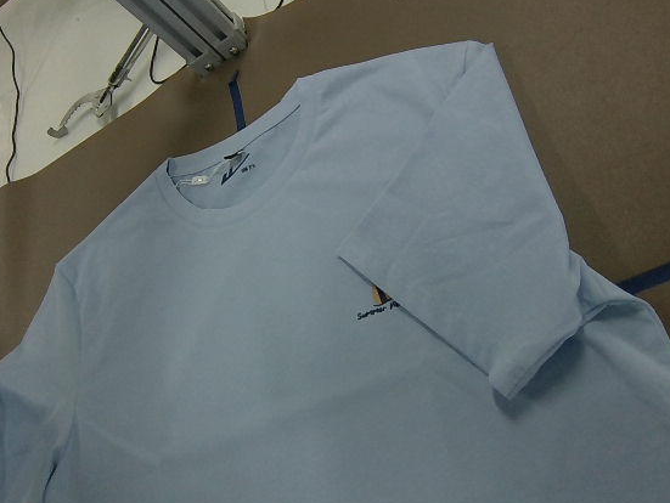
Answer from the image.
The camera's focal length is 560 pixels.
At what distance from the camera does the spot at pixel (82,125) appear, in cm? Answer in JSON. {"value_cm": 89.1}
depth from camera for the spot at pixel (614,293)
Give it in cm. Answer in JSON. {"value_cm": 32.3}
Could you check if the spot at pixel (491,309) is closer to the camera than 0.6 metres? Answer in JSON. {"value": true}
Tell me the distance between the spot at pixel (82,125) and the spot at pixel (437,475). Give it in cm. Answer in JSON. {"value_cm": 78.7}
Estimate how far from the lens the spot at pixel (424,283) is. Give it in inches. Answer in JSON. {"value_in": 15.5}
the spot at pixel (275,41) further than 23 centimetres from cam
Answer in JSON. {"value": true}
